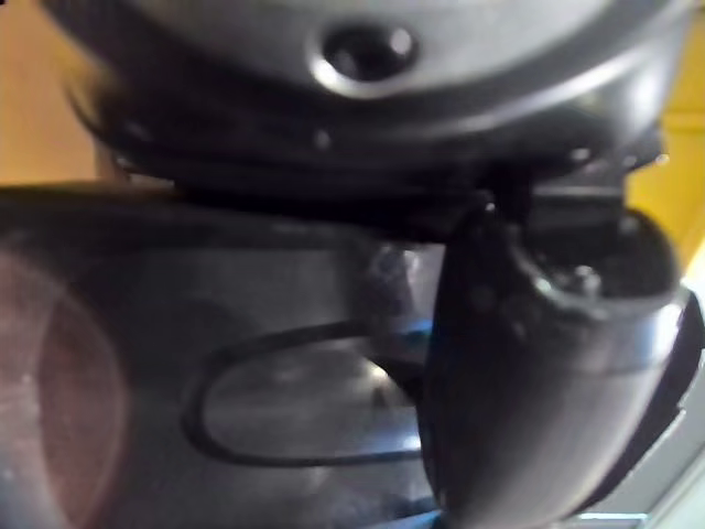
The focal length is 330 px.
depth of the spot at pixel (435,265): 0.080 metres.
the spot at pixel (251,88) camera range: 0.045 metres.
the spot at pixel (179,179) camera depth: 0.061 metres.
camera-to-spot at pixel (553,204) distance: 0.054 metres.
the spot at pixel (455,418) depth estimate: 0.067 metres.
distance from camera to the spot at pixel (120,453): 0.083 metres.
